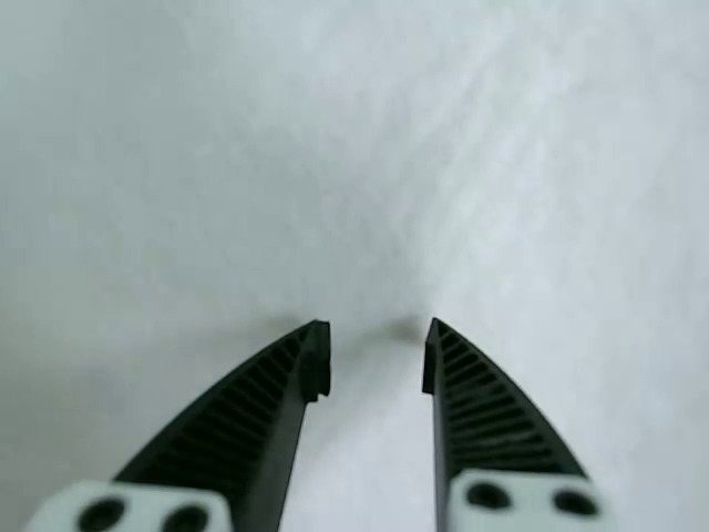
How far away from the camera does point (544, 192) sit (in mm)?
128

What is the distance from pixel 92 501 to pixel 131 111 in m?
0.097

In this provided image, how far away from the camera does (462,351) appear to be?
0.371ft

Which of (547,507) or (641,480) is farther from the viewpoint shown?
(641,480)

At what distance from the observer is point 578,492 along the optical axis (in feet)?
0.239

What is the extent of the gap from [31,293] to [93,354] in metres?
0.023

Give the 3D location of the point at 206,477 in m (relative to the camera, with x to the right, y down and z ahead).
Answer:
(-0.024, 0.035, 0.082)

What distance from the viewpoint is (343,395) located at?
0.445 ft

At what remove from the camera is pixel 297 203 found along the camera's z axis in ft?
0.431

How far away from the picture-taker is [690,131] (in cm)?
12.6

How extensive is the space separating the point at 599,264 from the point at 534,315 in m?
0.021

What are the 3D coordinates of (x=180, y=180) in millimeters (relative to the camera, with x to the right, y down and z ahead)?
(-46, -22, 132)

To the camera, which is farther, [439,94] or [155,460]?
[439,94]

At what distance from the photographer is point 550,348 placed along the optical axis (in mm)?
132

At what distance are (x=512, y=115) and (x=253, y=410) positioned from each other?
3.69 inches

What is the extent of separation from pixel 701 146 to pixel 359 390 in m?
0.107

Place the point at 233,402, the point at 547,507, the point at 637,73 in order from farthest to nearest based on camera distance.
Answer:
the point at 637,73 → the point at 233,402 → the point at 547,507

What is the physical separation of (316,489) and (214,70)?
0.377 ft

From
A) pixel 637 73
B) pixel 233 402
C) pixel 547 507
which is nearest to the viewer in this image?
pixel 547 507

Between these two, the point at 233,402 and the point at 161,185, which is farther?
the point at 161,185

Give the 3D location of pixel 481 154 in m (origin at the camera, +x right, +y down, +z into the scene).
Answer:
(0.032, -0.028, 0.128)

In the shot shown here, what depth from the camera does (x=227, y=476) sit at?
8.3 centimetres

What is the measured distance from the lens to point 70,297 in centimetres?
13.6
